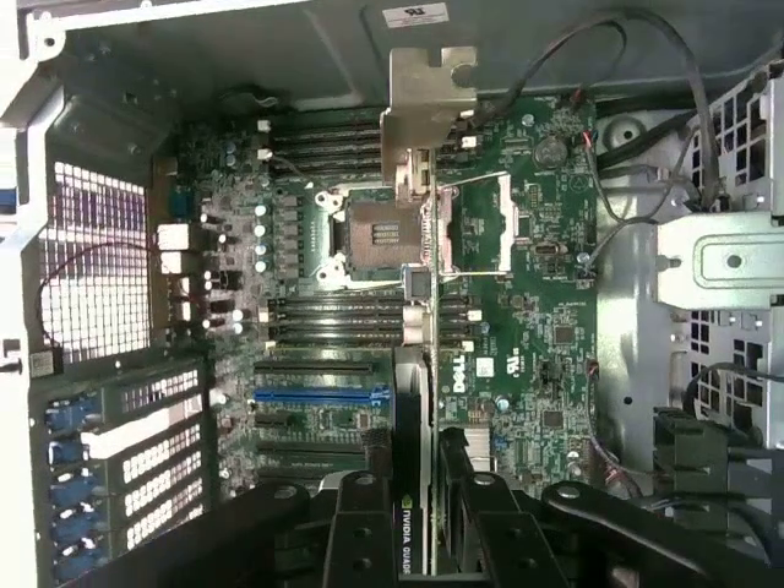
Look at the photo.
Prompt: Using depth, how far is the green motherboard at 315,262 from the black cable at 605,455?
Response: ~241 mm

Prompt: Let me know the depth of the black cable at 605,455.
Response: ~322 mm

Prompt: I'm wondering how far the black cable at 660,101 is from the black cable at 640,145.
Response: ~33 mm

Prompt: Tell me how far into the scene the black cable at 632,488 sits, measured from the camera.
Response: ~326 mm

